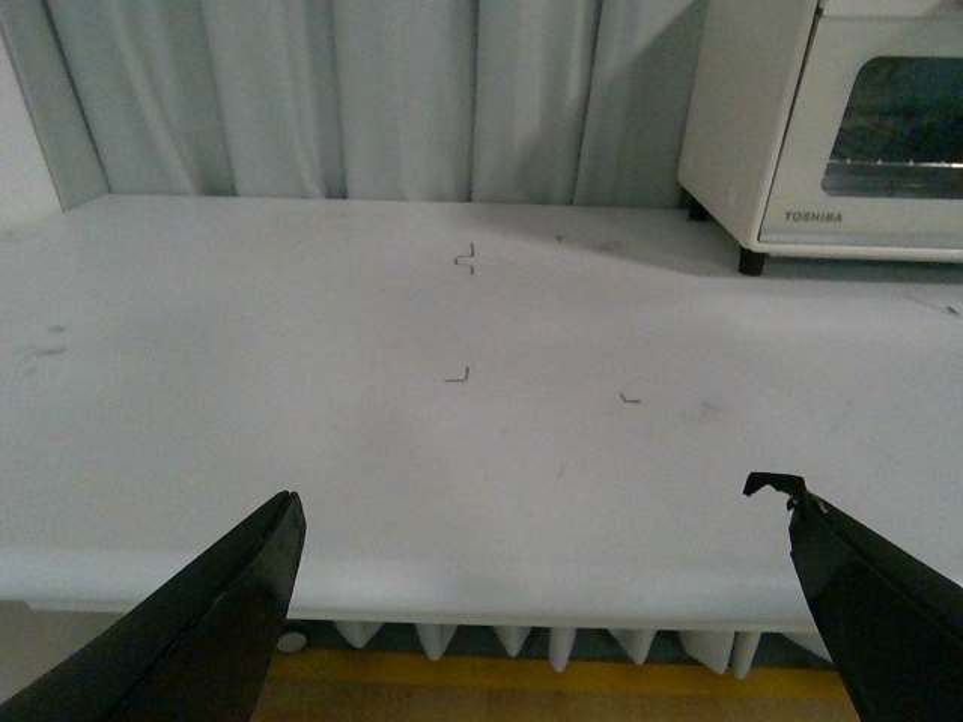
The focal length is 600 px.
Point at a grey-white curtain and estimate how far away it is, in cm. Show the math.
Pixel: (376, 91)
Endpoints: (82, 103), (686, 103)
Size in pixels = 686 − 82 = 604 px
Physical size ≈ 62.4 cm
Distance = focal length × physical size ÷ size in pixels = 600 × 62.4 ÷ 604 = 62.0 cm
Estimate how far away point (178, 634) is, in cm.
6.7
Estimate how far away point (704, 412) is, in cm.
35.1
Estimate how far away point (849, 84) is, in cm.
41.1
